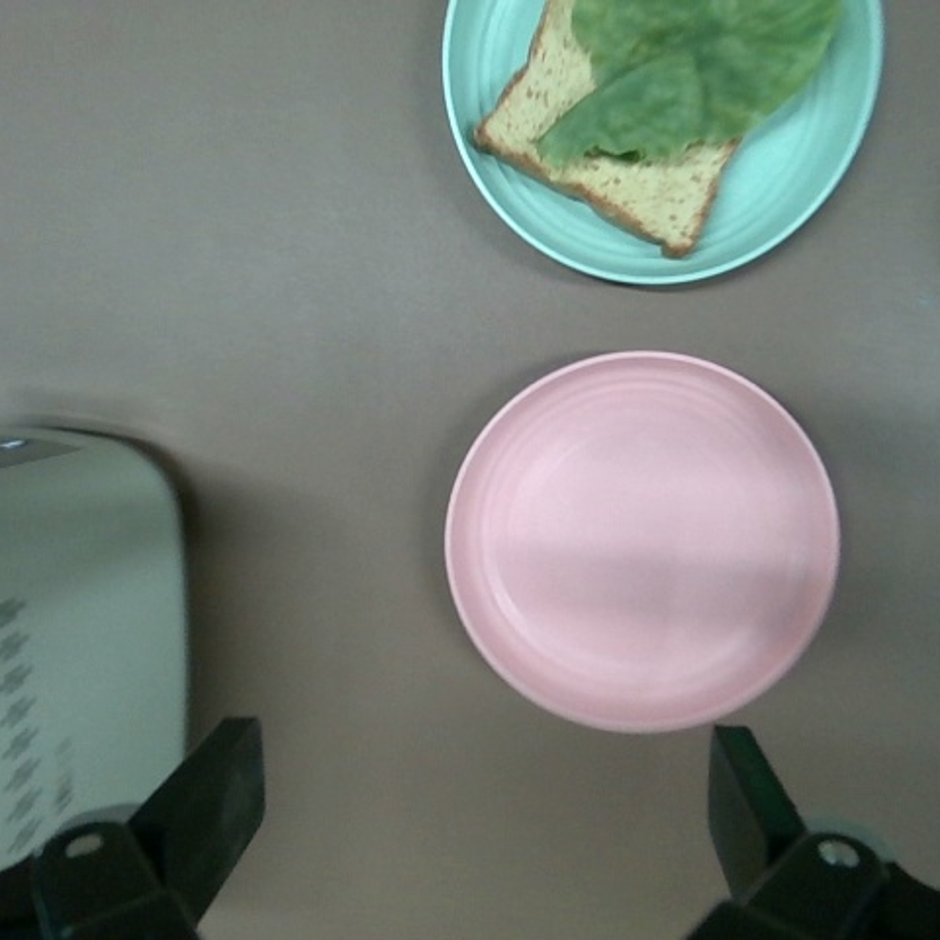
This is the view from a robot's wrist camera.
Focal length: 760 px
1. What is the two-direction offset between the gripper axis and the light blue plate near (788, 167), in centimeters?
The gripper should go 13.1 centimeters to the right and 19.3 centimeters up.
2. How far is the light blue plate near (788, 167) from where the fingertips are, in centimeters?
About 31.8 centimeters straight-line.
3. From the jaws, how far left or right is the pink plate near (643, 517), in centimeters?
My estimate is 6.8 centimeters to the right.
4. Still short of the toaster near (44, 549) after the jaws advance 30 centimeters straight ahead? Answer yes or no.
No
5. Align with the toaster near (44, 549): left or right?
My answer: left.
